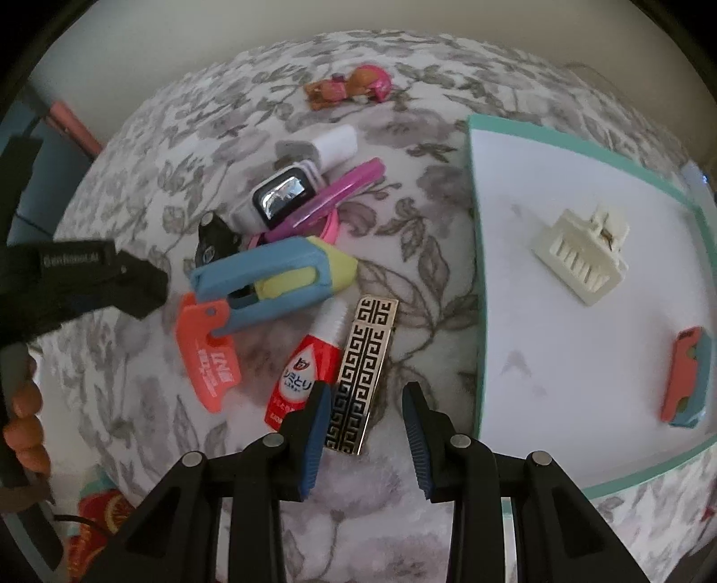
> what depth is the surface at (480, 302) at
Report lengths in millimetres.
Estimated at 133 mm.
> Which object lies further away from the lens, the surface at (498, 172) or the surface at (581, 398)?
The surface at (498, 172), I'd say.
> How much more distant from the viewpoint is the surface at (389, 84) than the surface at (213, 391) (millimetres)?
The surface at (389, 84) sits 49 mm further back.
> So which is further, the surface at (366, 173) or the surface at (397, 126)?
The surface at (397, 126).
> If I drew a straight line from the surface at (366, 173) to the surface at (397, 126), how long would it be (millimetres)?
It comes to 87 mm.
